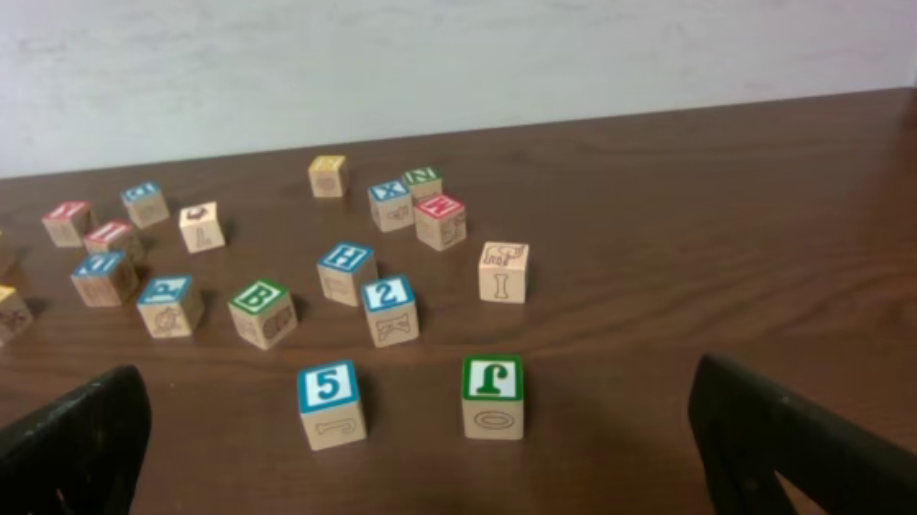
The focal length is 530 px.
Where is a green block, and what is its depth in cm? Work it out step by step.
Position in the image: (492, 373)
Edges: (463, 378), (522, 378)
Apparent span = 522 − 463 = 59 px
True span ≈ 3.0 cm
Depth = focal length × true span ÷ apparent span = 530 × 3.0 ÷ 59 = 26.9 cm
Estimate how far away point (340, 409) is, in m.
0.27
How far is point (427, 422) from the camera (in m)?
0.29
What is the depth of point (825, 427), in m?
0.07
